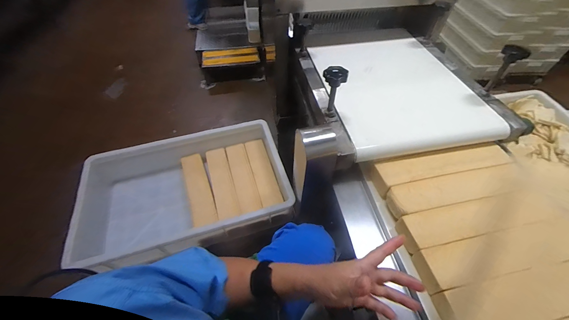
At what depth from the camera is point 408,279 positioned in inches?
12.76

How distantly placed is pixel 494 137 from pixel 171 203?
98.7cm

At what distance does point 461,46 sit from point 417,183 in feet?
7.60

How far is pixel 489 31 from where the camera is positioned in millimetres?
1976

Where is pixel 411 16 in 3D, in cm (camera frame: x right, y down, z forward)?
(54.0, -60.8, 102.7)

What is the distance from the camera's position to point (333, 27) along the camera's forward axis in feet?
3.62

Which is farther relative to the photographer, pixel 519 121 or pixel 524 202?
pixel 519 121

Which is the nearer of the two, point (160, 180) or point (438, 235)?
point (438, 235)

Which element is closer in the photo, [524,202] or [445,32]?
[524,202]

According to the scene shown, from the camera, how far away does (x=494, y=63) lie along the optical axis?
198.4 centimetres

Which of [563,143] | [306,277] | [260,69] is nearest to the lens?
[306,277]

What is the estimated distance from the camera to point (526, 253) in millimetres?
473

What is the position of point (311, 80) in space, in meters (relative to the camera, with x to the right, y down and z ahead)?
(0.085, -0.254, 0.773)

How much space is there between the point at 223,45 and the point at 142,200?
206.2 cm

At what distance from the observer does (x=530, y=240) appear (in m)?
0.48

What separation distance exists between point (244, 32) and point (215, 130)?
201.7 cm

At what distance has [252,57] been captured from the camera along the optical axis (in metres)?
2.17

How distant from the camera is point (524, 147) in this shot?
0.82 metres

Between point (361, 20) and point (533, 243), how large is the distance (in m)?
1.00

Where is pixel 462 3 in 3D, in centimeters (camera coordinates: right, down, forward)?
(152.9, -133.9, 207.2)

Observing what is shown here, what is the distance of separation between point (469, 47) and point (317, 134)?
2394 mm

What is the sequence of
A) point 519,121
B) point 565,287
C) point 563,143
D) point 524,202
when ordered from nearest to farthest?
1. point 565,287
2. point 524,202
3. point 519,121
4. point 563,143

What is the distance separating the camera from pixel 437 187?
559 millimetres
